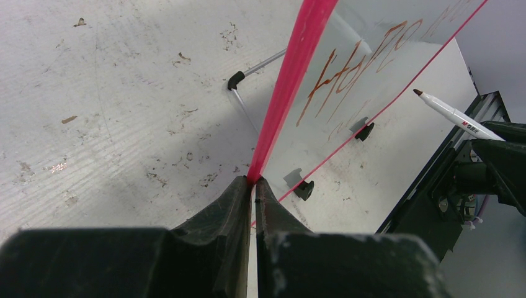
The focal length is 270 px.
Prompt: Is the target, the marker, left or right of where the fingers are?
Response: right

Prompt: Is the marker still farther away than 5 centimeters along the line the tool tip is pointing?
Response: Yes.

